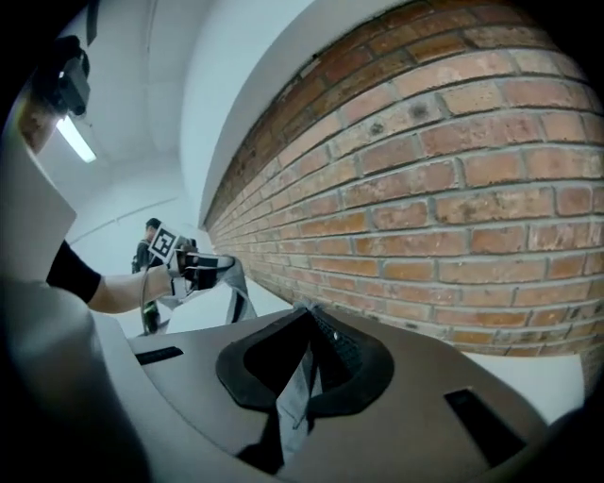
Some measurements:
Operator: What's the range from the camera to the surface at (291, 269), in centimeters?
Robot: 59.6 cm
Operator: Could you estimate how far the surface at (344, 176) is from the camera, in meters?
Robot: 0.299 m
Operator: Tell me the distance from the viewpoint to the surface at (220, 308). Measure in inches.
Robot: 24.9 in
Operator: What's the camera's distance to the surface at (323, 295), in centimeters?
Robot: 50.6 cm
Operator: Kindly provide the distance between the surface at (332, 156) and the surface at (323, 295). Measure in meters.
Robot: 0.451 m
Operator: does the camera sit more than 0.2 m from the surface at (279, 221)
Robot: yes
